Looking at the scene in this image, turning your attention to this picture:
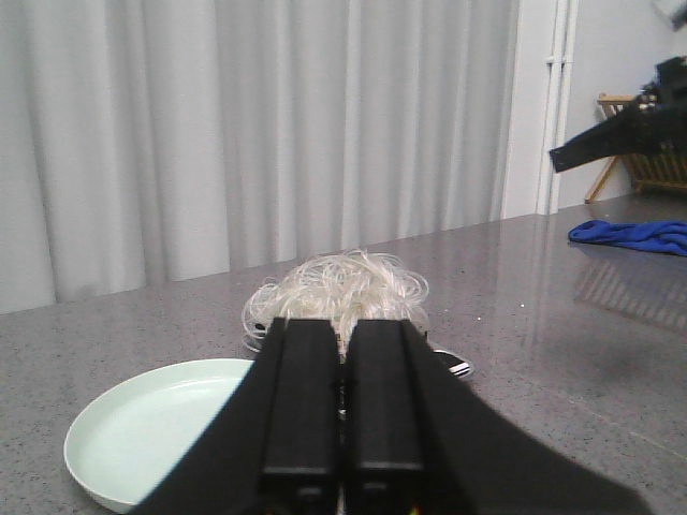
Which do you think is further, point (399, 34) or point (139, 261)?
point (399, 34)

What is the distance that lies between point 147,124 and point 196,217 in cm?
14.7

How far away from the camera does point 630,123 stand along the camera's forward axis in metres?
0.391

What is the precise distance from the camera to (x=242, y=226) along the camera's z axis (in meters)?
0.852

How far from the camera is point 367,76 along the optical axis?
920mm

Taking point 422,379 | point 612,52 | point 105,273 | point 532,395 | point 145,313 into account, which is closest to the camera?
point 422,379

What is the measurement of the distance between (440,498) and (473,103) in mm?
1100

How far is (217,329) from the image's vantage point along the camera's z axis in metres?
0.611

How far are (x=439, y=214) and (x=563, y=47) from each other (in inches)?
18.15

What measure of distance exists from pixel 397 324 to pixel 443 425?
1.61 inches

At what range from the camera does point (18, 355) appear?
1.798 feet

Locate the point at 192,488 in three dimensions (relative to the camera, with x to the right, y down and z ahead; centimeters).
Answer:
(-1.8, 3.1, 6.5)

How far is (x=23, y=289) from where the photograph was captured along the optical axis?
26.24 inches

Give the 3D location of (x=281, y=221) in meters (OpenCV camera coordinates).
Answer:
(-0.104, -0.020, 0.870)

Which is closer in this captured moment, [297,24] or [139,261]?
[139,261]

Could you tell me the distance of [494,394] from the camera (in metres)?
0.478

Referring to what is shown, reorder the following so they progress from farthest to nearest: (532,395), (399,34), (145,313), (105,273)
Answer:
(399,34)
(105,273)
(145,313)
(532,395)

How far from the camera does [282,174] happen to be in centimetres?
85.1

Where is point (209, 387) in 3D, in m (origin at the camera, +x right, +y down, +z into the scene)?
(-0.121, 0.138, 0.474)

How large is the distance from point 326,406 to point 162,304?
64.9cm

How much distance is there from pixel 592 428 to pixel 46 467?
0.418 m

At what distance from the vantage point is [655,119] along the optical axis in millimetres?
381

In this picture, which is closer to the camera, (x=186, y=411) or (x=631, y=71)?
(x=186, y=411)
